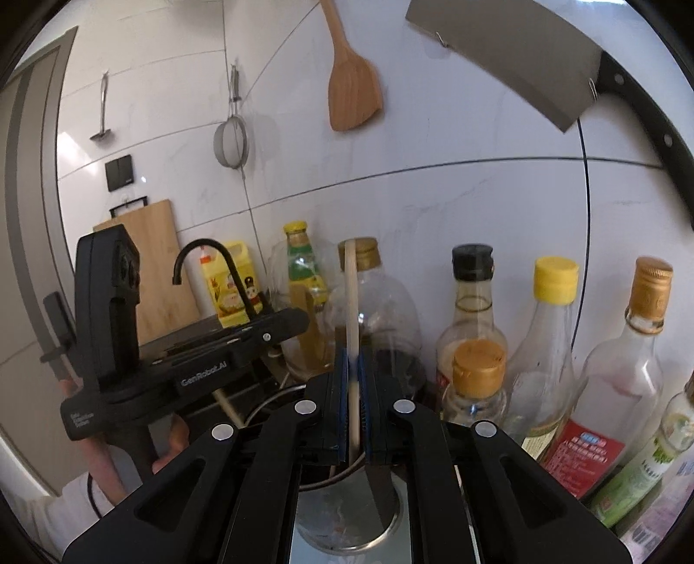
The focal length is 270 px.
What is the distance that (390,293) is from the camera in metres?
0.223

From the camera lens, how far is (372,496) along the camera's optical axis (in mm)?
145

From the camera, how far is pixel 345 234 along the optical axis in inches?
15.06

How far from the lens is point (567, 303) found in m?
0.119

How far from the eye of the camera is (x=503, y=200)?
0.182 metres

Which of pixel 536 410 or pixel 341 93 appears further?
pixel 341 93

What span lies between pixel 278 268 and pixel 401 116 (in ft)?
1.754

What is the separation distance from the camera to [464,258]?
6.85 inches

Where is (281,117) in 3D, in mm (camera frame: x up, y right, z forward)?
(314, -120, 410)

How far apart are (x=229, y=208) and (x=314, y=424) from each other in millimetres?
779

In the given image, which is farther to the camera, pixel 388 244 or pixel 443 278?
pixel 388 244

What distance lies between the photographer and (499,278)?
0.691 feet

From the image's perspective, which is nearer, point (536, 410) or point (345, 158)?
point (536, 410)

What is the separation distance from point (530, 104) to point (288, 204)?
1.502 feet

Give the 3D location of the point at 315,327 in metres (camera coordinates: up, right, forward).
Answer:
(-0.044, -0.035, 0.296)

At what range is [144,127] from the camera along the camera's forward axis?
1.631 feet

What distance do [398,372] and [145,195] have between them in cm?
76.7
